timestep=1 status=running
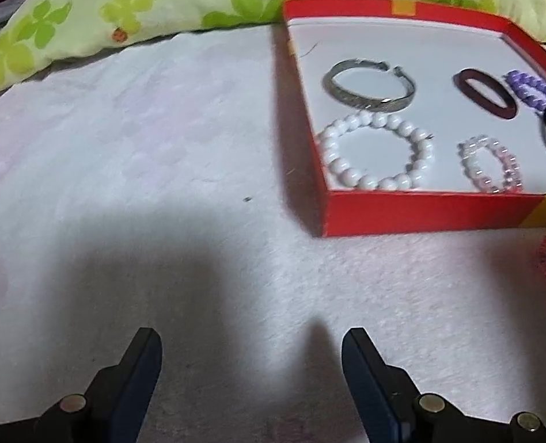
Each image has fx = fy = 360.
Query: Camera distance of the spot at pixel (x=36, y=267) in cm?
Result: 16.7
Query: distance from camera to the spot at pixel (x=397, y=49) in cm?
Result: 27.5
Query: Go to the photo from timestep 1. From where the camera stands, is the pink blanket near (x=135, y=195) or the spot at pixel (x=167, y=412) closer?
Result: spot at pixel (x=167, y=412)
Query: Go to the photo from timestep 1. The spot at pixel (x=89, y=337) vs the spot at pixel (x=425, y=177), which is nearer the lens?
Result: spot at pixel (x=89, y=337)
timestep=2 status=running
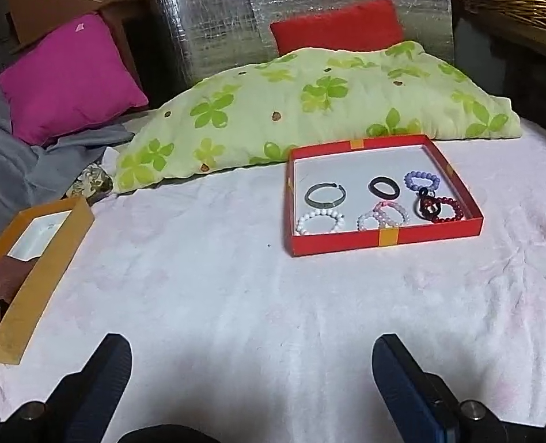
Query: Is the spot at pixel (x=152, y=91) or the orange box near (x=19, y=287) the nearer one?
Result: orange box near (x=19, y=287)
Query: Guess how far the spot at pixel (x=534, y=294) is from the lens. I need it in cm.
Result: 33.8
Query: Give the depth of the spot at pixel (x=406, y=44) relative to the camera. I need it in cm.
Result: 86.4
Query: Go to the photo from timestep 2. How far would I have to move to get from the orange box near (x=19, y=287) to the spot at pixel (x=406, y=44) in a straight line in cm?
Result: 107.6
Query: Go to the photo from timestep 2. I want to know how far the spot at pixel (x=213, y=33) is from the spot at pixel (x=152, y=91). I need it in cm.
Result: 30.0
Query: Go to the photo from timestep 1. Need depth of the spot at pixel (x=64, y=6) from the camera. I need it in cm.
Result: 30.5
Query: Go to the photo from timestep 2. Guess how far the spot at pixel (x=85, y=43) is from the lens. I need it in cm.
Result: 81.6
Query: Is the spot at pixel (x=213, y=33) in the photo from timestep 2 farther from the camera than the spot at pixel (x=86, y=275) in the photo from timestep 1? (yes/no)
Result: yes
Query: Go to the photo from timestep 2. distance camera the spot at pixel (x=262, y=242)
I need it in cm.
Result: 50.7
